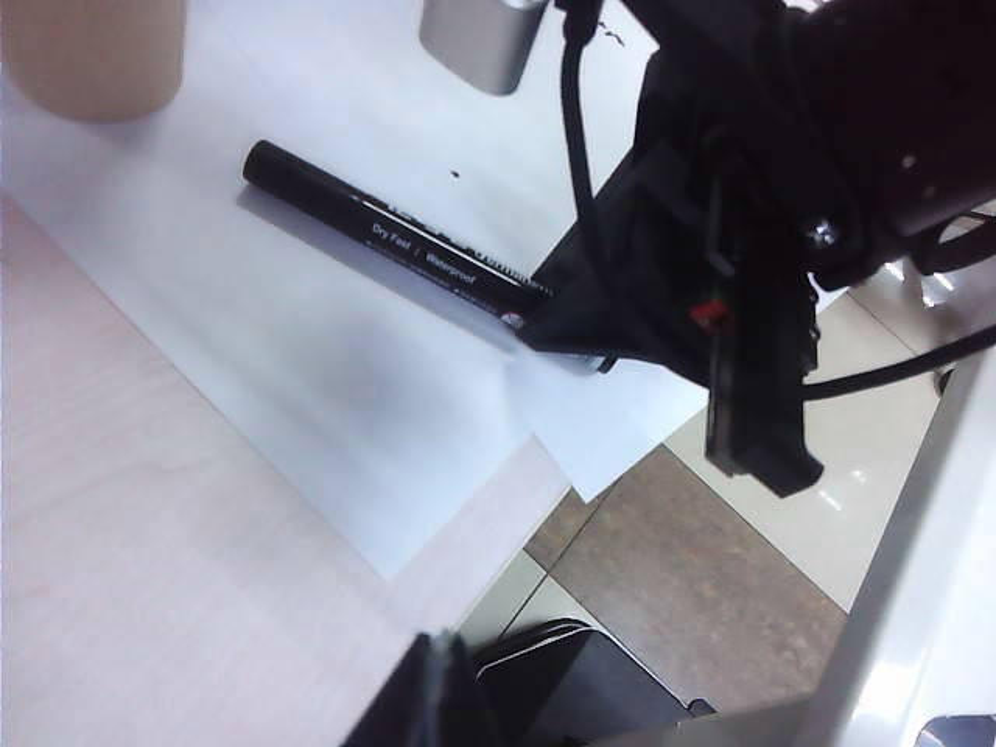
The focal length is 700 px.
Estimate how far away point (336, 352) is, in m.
0.222
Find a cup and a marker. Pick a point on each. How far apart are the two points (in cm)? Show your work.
Cup: at (95, 53), depth: about 20.0 cm
Marker: at (374, 234), depth: about 23.3 cm
Gap across the image: about 8.5 cm
Depth gap = 23.3 - 20.0 = 3.3 cm
Total distance = sqrt(gap across the image^2 + depth gap^2) = sqrt(8.5^2 + 3.3^2) = 9.1 cm
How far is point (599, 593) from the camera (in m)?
0.996
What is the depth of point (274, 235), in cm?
23.2
